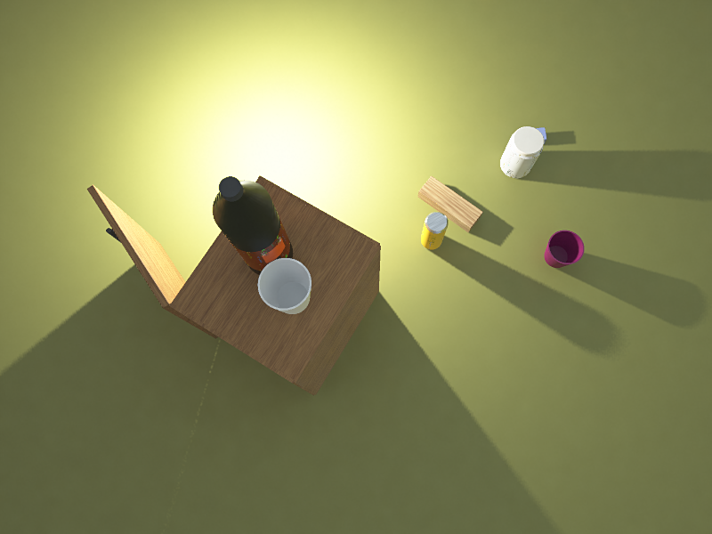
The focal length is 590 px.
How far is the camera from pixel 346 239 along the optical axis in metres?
1.092

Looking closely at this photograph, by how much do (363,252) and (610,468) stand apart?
0.773 metres

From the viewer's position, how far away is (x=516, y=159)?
142.4 centimetres

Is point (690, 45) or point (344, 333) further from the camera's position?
point (690, 45)

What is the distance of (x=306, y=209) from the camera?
1110mm

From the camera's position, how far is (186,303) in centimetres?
106.9

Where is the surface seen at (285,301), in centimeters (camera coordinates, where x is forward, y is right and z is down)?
(106.0, -12.6, 6.1)

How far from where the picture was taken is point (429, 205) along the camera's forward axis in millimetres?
1505

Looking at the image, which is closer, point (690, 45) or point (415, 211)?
point (415, 211)

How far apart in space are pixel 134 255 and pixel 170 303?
0.111m

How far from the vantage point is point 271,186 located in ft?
3.688

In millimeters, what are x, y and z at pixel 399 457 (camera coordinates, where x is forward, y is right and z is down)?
(1347, 98, 431)

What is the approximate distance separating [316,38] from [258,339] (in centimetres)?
96.9

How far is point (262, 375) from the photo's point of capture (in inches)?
55.29

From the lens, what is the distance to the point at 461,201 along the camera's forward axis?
146.7 centimetres

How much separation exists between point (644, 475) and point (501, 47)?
3.715ft

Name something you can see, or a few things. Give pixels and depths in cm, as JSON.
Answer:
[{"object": "jar", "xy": [521, 152], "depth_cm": 139.1}, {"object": "cup", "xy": [285, 286], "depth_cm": 106.8}, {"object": "can", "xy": [434, 230], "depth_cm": 134.7}, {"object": "block", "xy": [449, 204], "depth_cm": 146.6}]

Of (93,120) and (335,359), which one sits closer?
(335,359)
